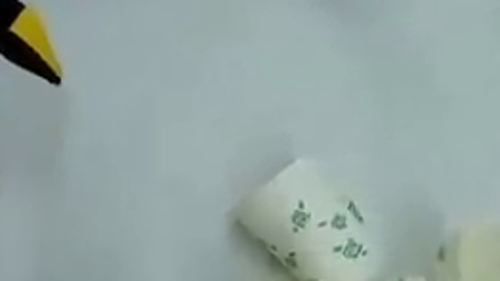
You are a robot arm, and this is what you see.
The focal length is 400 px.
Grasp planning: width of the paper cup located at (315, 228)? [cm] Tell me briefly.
Maybe 5.7 cm.
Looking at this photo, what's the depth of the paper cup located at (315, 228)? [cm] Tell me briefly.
22.5 cm.
